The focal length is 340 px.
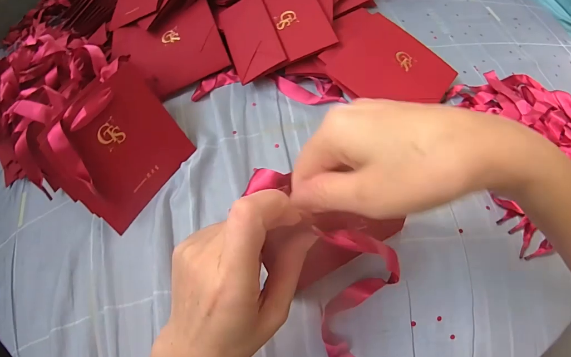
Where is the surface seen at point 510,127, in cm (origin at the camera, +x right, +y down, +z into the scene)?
(9.5, -2.3, 12.3)

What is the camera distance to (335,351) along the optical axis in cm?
26.5

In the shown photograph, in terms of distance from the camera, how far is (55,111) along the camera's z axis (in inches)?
12.85

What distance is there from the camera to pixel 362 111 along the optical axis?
0.507 feet

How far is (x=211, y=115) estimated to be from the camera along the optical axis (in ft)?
1.45

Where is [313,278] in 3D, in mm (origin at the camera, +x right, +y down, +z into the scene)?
(26, 94, 315)

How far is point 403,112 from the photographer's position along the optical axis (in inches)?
5.64

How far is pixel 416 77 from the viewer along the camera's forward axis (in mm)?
418

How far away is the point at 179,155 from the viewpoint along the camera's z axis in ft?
1.33

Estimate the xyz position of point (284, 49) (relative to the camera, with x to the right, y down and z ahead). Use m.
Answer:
(-0.006, -0.171, 0.435)

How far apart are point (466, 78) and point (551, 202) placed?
38.9 centimetres

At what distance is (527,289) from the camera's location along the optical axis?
279 millimetres

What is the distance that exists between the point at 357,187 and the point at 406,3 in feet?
1.95

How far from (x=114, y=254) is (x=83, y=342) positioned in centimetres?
10.7

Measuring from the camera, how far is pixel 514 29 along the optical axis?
1.772ft
